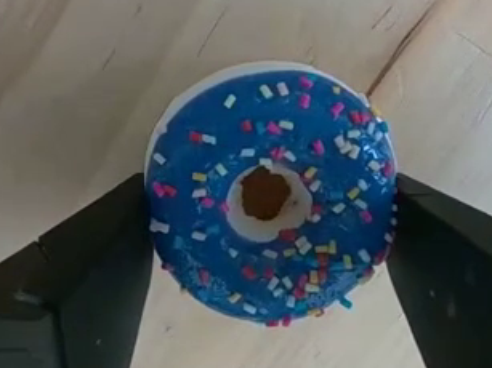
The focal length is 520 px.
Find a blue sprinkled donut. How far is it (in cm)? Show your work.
Pixel: (268, 116)
Endpoints: (270, 63), (270, 325)
Size in the image = 325 - 63 = 262 px
True size ≈ 4.5 cm
Depth = focal length × true size / size in the image = 520 × 4.5 / 262 = 8.9 cm
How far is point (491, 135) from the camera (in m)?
0.108
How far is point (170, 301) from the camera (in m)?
0.113
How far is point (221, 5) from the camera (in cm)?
10.2
